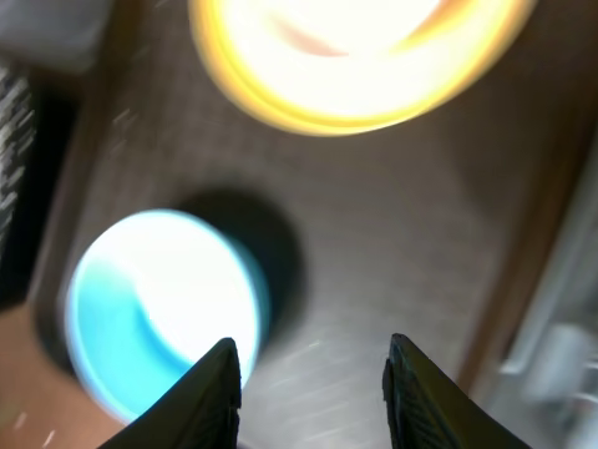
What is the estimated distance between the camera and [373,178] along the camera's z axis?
234mm

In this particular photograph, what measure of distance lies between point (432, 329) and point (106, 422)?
0.243 m

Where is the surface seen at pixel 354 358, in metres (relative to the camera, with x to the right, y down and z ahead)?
(0.033, 0.079, 0.238)

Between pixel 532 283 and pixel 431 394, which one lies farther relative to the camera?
pixel 532 283

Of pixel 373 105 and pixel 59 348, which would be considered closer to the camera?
pixel 373 105

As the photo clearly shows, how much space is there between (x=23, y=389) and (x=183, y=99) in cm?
26.3

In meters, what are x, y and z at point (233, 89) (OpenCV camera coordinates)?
(-0.040, -0.082, 0.245)

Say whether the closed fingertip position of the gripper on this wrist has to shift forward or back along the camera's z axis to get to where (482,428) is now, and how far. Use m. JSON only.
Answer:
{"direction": "back", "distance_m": 0.043}

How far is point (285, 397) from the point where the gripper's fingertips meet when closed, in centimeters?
17.3

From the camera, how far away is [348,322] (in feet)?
0.784

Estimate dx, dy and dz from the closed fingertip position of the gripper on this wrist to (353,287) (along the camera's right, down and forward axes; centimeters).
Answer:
(3.1, 0.3, 14.3)

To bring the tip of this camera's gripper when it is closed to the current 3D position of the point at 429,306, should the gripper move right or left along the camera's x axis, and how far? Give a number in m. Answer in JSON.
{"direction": "right", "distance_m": 0.071}

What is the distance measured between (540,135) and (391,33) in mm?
97

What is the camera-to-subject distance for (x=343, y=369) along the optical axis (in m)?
0.240

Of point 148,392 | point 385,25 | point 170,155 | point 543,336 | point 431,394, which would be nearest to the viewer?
point 431,394

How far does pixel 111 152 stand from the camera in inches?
11.44

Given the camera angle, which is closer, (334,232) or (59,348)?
(334,232)

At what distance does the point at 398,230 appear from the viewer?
0.229m

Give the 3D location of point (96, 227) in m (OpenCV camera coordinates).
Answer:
(-0.147, 0.002, 0.295)

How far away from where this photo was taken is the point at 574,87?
0.200 metres

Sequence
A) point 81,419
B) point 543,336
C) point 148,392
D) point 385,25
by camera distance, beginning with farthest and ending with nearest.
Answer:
point 81,419 → point 148,392 → point 385,25 → point 543,336

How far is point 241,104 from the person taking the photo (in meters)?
0.259

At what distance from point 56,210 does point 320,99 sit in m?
0.203

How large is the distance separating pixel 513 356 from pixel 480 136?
11.5 cm

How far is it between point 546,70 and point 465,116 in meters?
0.045

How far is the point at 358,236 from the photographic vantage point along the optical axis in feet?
0.776

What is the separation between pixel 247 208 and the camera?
0.848ft
